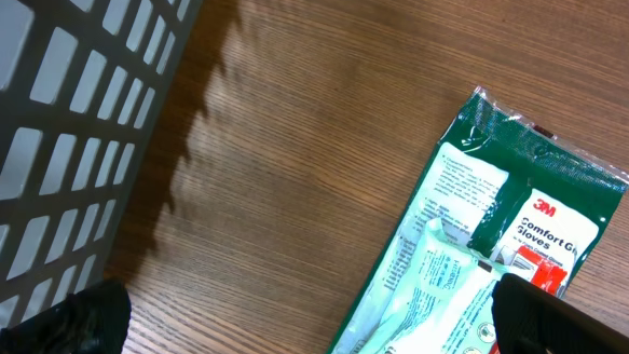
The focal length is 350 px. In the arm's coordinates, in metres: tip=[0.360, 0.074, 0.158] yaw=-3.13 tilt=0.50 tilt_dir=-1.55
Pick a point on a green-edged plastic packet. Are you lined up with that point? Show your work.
Green-edged plastic packet: at (518, 191)
Where the gripper would land: (311, 226)
Error right in the picture ≈ 0.150 m
Error up in the picture ≈ 0.028 m
Picture right, in the arm's axes = (cos(yaw), sin(yaw)) = (cos(-3.13), sin(-3.13)) = (-1.000, -0.012)
Picture up, in the arm's axes = (-sin(yaw), cos(yaw)) = (0.012, -1.000)
Move = error right * picture right + error up * picture up = 0.150 * (-1.000, -0.012) + 0.028 * (0.012, -1.000) = (-0.150, -0.030) m
Target = tip + move = (0.360, 0.074) + (-0.150, -0.030) = (0.210, 0.044) m
Distance to move = sqrt((-0.150)^2 + (-0.030)^2) = 0.153 m
Lined up (within 0.02 m)? 0.153 >= 0.02, so no
